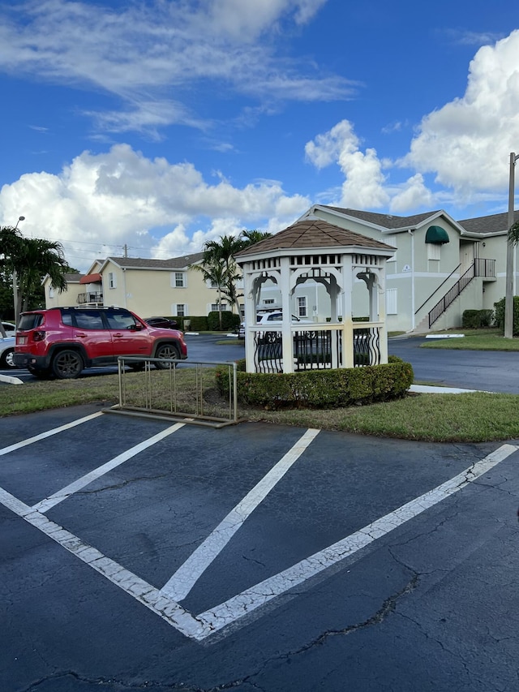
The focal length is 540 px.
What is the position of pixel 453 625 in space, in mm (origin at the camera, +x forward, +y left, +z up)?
(2980, -1064, -1529)

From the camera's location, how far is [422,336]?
93.4 feet

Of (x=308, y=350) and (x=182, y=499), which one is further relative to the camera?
(x=308, y=350)

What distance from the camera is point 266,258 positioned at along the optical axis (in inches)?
381

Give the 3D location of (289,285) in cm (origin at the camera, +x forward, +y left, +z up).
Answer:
(950, -53, 106)

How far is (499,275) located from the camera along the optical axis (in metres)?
33.2

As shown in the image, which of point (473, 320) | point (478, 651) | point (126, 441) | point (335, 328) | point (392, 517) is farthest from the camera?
point (473, 320)

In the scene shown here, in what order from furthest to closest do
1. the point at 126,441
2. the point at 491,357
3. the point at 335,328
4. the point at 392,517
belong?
the point at 491,357 → the point at 335,328 → the point at 126,441 → the point at 392,517

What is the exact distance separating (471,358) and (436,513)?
13.5m

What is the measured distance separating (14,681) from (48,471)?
379cm

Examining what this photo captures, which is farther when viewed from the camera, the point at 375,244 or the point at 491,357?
the point at 491,357

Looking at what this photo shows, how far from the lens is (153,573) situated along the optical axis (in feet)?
12.1

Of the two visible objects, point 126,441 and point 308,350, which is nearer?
point 126,441

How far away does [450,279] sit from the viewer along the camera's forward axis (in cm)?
3192

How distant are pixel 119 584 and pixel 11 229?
18.6 m

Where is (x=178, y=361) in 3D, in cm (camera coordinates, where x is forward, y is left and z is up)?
(916, 136, -26)

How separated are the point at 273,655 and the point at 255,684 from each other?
233 millimetres

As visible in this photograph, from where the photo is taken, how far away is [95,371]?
15.7 m

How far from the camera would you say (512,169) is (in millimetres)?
23469

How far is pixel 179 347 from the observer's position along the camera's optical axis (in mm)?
15492

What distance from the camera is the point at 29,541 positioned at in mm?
4285

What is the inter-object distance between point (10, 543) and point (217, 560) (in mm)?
1698

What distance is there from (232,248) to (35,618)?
35.4 meters
